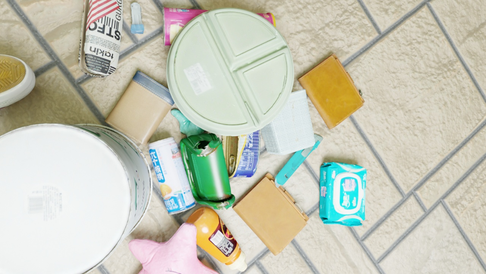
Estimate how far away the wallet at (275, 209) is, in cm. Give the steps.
Edge pixels: (249, 190), (294, 237)
Actual size across the view ≈ 13.1 cm
Size in pixels = √((294 - 249)² + (237 - 190)²) = 65 px
Focal length ≈ 350 px
Depth = focal length × actual size / size in pixels = 350 × 13.1 / 65 = 70.5 cm
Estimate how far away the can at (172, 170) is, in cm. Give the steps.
Edge pixels: (160, 139), (182, 211)
Actual size across the view ≈ 13.8 cm
Size in pixels = √((182 - 160)² + (211 - 139)²) = 75 px
Depth = focal length × actual size / size in pixels = 350 × 13.8 / 75 = 64.4 cm
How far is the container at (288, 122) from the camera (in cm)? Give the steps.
Edge pixels: (292, 92), (303, 149)
Actual size across the view ≈ 11.4 cm
Size in pixels = √((303 - 292)² + (149 - 92)²) = 58 px
Depth = focal length × actual size / size in pixels = 350 × 11.4 / 58 = 68.8 cm
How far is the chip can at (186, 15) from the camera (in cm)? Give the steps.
Edge pixels: (163, 26), (275, 26)
Actual size across the view ≈ 21.5 cm
Size in pixels = 275 - 163 = 112 px
Depth = focal length × actual size / size in pixels = 350 × 21.5 / 112 = 67.2 cm
